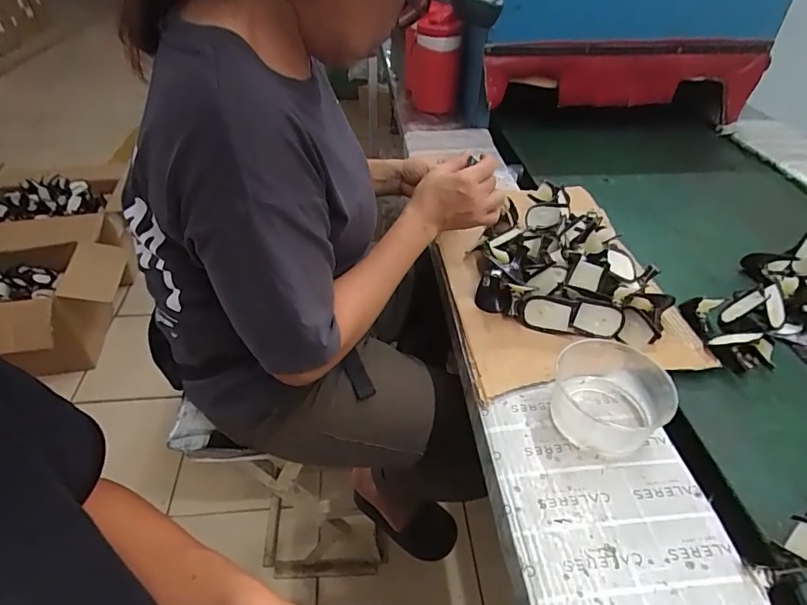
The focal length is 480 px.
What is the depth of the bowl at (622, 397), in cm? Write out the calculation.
Edge pixels: (550, 400), (679, 400)
Physical size ~ 13.7 cm
Apparent size = 679 - 550 = 129 px
Depth = focal length * physical size / apparent size = 480 * 13.7 / 129 = 51.0 cm
